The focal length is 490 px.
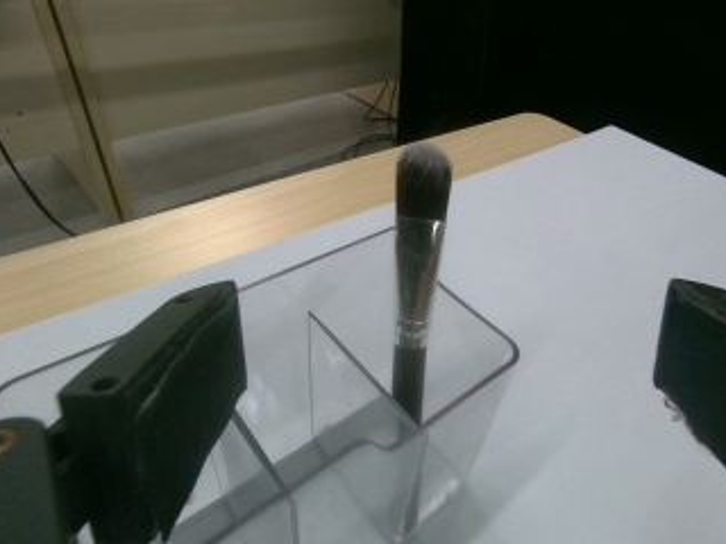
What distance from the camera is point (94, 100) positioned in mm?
1219

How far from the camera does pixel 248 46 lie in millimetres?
1381

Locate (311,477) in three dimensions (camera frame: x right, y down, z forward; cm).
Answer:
(-1.1, 4.3, 10.5)

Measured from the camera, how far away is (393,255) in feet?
0.57

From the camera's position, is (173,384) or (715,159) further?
(715,159)

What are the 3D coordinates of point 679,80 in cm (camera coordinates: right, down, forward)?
(59.5, -36.1, 87.5)

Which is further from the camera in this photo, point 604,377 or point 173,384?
point 604,377

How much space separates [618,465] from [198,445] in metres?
0.20

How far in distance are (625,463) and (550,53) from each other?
3.727ft

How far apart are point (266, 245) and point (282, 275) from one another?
17.5cm

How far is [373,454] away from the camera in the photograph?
0.381 feet

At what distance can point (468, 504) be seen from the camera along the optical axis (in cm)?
19.9

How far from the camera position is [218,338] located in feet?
0.31

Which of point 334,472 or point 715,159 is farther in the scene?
point 715,159

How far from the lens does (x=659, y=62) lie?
0.90 meters

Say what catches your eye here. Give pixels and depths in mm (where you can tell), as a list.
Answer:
- clear holder (466, 375)
- makeup brush (416, 282): 165 mm

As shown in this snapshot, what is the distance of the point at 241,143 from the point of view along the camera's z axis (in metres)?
1.75

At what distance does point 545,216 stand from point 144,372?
34.8 centimetres
